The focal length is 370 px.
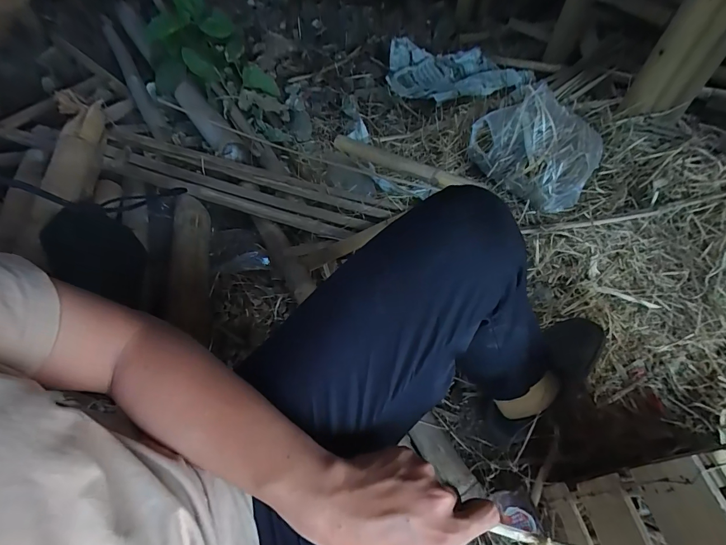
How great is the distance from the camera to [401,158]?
1.025 meters

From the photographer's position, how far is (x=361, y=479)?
0.292 m

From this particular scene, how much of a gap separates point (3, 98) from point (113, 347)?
1.267 metres

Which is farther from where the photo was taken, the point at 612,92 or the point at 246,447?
the point at 612,92

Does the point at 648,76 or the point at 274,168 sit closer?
the point at 274,168

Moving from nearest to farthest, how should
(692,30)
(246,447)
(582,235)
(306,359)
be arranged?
1. (246,447)
2. (306,359)
3. (582,235)
4. (692,30)

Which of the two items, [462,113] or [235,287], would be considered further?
[462,113]

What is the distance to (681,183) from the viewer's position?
3.032 ft

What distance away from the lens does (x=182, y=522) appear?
262 millimetres

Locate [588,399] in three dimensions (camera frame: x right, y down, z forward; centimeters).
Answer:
(42.2, 23.9, 69.2)

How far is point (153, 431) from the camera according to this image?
0.309 metres

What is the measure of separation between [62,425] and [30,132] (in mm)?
929

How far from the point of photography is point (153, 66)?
1117 millimetres

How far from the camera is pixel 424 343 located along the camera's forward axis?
0.320 metres

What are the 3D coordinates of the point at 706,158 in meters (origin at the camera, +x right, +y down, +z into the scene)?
(0.844, -0.280, 0.908)

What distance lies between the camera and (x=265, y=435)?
0.309m

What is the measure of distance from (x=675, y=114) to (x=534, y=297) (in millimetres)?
883

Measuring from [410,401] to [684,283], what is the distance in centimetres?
83.4

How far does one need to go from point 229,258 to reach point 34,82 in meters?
0.882

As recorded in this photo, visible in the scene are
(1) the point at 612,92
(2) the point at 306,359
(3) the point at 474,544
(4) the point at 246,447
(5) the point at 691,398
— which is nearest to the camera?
(4) the point at 246,447

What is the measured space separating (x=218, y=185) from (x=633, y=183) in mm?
1047

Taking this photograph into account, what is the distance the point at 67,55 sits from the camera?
114.9 centimetres

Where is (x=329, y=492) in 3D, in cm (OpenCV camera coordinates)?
(-2.5, 16.7, 28.1)
